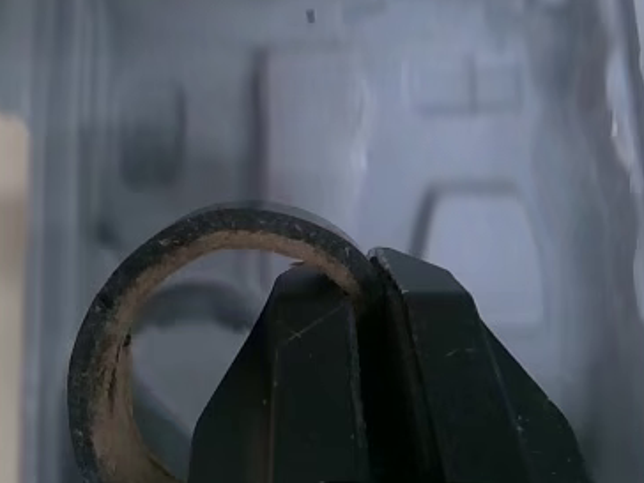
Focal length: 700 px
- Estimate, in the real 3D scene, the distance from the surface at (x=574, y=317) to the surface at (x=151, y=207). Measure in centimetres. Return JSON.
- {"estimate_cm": 8.8}
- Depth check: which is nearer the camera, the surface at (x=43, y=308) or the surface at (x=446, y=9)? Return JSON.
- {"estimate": "surface at (x=43, y=308)"}
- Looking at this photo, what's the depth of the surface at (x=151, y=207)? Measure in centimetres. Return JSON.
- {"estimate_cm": 13.6}
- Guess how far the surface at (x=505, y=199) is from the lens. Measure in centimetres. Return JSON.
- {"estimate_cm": 14.6}
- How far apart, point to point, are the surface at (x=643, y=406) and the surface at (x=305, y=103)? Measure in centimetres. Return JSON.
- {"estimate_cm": 8.8}
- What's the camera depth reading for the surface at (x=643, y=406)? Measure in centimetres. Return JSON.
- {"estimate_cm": 13.6}
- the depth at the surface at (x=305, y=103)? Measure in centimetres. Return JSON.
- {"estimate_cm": 14.0}
